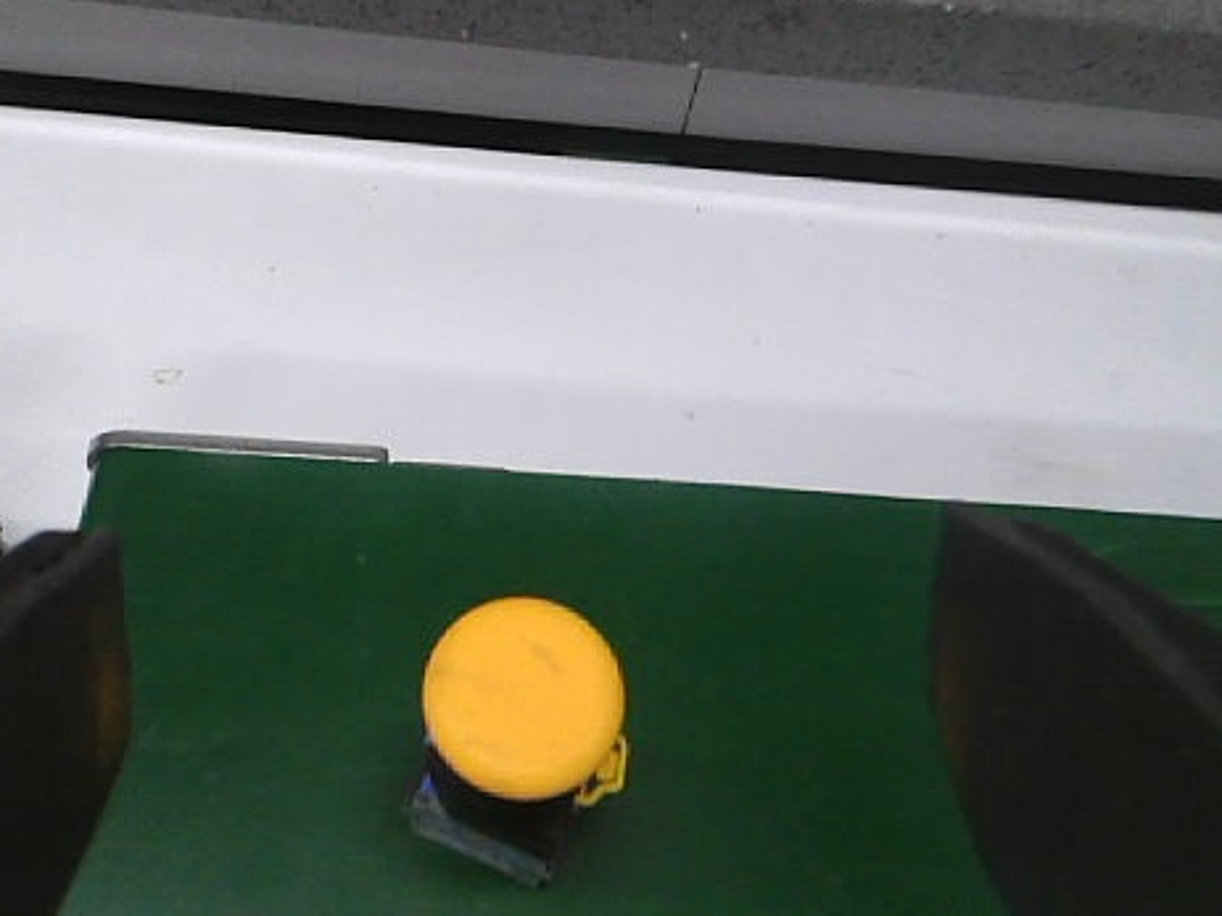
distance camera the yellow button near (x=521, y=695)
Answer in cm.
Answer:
Depth: 25.4 centimetres.
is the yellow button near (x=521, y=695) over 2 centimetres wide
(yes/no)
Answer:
yes
